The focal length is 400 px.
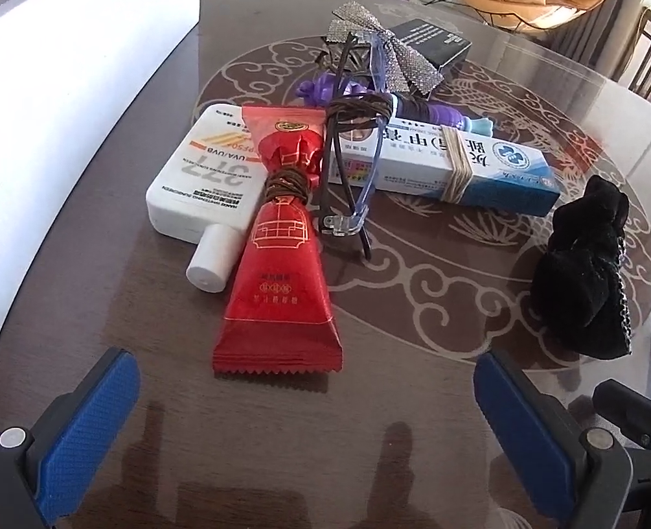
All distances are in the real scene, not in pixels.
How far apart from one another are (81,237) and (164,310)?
59 mm

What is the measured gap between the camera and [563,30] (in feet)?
6.602

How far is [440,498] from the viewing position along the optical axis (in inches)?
4.83

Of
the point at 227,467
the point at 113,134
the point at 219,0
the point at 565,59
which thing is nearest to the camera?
the point at 227,467

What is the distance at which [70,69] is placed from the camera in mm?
143

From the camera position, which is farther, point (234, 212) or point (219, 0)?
point (219, 0)

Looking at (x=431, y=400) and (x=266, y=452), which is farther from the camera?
(x=431, y=400)

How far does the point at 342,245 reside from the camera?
0.183 meters

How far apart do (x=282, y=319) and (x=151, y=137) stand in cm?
14.3

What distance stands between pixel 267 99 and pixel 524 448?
243mm

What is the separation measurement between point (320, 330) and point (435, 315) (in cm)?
5.8

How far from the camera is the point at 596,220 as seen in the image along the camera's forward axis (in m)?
0.171

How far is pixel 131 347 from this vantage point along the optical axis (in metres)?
0.137

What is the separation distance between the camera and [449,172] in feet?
0.632

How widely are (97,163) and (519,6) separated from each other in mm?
1934

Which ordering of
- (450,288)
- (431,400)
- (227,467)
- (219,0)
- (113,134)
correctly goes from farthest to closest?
(219,0)
(113,134)
(450,288)
(431,400)
(227,467)

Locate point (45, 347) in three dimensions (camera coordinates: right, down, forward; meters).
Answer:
(-0.110, 0.035, 0.127)

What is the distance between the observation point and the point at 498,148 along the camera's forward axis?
0.210 metres

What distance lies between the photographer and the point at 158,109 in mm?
223

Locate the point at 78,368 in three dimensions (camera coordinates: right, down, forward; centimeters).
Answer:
(-9.2, 4.1, 12.6)

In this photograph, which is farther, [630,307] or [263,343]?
[630,307]

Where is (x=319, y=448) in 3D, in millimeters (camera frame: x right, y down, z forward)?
(-2, 64, 129)

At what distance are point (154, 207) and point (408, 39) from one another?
234 mm
